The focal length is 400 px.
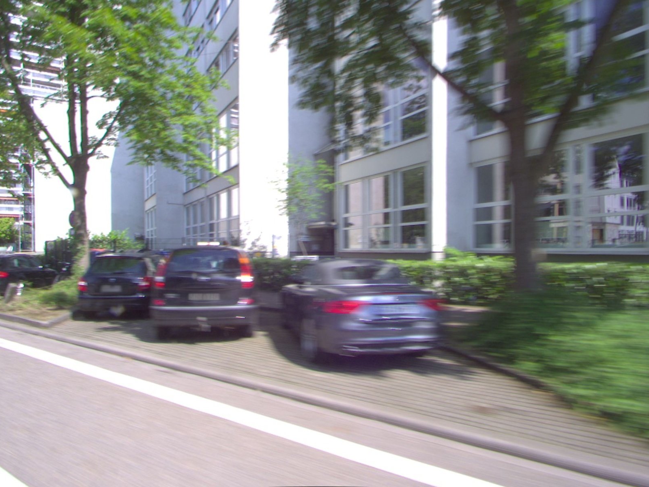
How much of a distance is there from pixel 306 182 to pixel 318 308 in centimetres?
1127

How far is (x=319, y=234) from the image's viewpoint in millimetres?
19431

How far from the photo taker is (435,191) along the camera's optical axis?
13.1m

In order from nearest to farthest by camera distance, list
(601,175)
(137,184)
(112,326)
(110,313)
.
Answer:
(112,326)
(110,313)
(601,175)
(137,184)

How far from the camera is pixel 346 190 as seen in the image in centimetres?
1793

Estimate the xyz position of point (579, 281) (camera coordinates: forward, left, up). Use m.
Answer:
(9.03, -5.70, -0.82)

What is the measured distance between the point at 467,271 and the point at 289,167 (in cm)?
786

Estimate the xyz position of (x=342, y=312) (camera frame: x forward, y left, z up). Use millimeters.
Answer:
(4815, -213, -808)

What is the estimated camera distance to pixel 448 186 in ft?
44.0

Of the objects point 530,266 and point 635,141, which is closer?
point 530,266

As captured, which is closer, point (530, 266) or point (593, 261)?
point (530, 266)

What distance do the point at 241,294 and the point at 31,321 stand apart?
15.6ft

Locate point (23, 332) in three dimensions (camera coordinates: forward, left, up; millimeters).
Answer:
(7431, 5723, -1628)

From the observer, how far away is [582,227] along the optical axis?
429 inches

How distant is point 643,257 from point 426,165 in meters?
6.34

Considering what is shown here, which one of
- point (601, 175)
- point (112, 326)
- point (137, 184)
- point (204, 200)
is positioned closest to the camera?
point (112, 326)

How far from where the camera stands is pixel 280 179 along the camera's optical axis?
18.3 meters

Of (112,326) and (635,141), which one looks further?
(635,141)

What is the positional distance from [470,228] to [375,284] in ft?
31.5

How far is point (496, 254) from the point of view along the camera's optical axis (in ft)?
42.5

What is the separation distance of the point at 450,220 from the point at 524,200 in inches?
297

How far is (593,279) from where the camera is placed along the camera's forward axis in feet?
29.2

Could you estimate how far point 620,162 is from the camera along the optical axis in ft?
44.9
